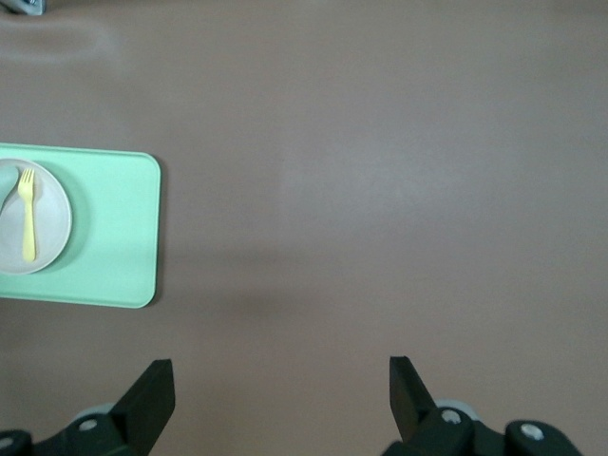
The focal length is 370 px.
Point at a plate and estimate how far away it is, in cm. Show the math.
Position in the image: (51, 203)
Edges: (36, 163), (36, 271)
Size in pixels = 271 − 163 = 108 px
Real size ≈ 18.4 cm
Depth = focal length × real size ÷ size in pixels = 370 × 18.4 ÷ 108 = 63.0 cm
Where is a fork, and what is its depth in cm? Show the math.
Position in the image: (26, 182)
Edges: (25, 169), (28, 260)
Size in pixels = √((28 − 25)² + (260 − 169)²) = 91 px
Real size ≈ 15.7 cm
Depth = focal length × real size ÷ size in pixels = 370 × 15.7 ÷ 91 = 63.8 cm
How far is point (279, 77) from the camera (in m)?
0.608
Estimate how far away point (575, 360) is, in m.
0.615
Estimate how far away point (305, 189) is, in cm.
61.8
